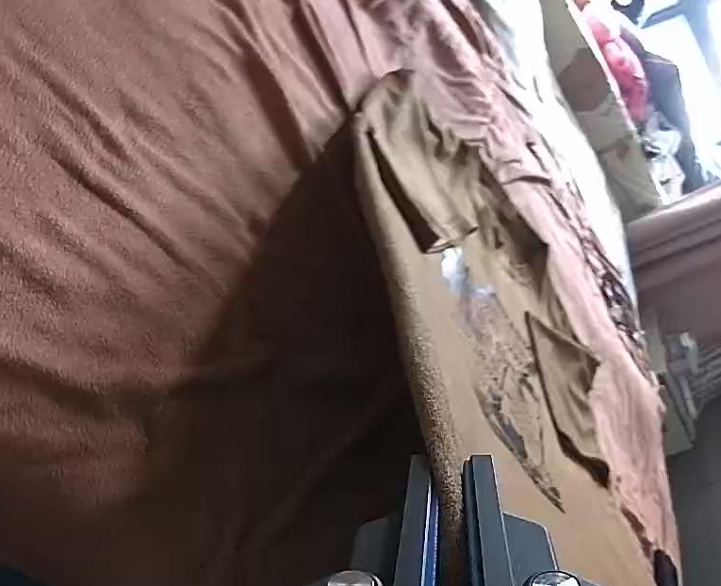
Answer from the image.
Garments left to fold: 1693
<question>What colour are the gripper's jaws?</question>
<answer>Black or dark grey</answer>
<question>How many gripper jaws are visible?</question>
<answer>There are two gripper jaws visible.</answer>
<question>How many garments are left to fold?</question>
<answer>There are 1693 garments left to fold.</answer>
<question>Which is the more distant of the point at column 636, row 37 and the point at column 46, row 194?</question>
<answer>point at column 636, row 37</answer>
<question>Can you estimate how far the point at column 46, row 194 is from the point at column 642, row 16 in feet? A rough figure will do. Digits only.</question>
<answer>8</answer>
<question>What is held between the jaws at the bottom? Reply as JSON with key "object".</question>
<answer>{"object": "shirt"}</answer>
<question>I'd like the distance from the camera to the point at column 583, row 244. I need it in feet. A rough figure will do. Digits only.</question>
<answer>4</answer>
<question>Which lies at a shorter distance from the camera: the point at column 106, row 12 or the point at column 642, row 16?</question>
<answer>point at column 106, row 12</answer>
